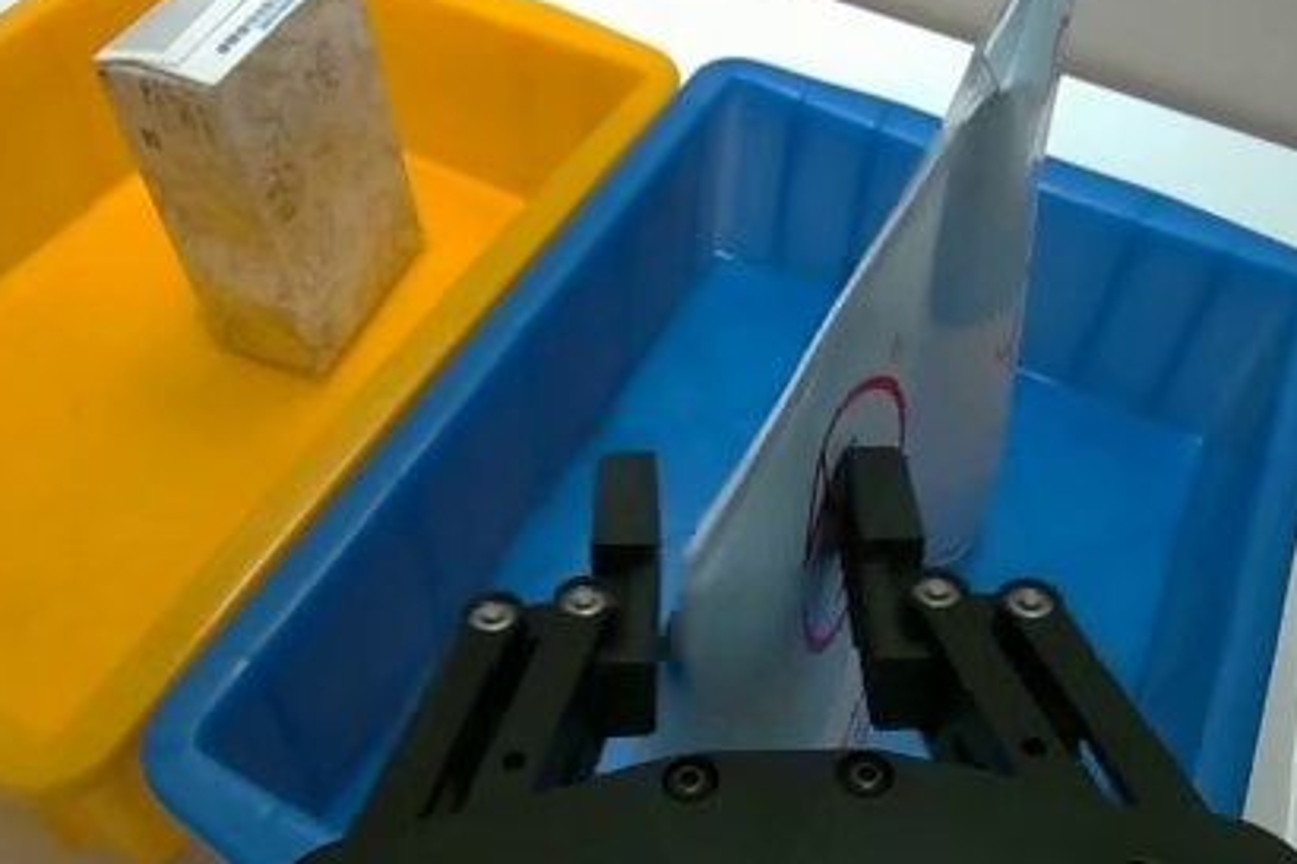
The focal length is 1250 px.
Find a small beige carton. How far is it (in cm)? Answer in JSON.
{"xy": [248, 96], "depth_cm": 28.8}
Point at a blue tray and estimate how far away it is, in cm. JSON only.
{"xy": [1178, 356], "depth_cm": 34.1}
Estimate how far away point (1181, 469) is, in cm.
34.9
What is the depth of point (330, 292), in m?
0.342
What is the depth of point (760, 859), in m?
0.116
